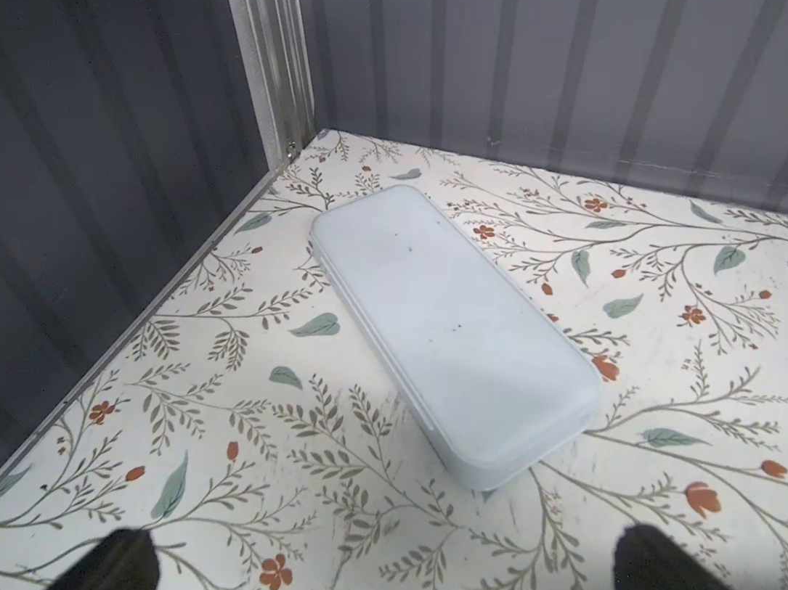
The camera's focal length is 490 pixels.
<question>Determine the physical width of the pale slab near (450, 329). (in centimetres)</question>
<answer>9.1</answer>
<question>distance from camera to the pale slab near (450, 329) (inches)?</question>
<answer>10.7</answer>
